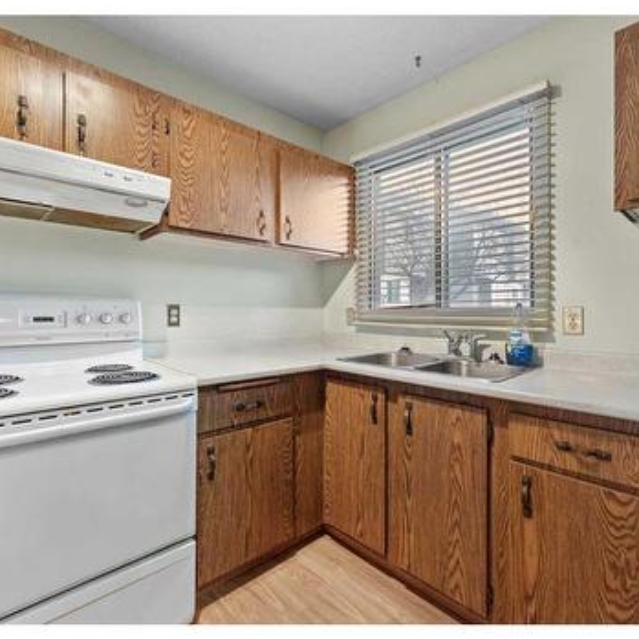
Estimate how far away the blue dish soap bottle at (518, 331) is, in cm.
171.9
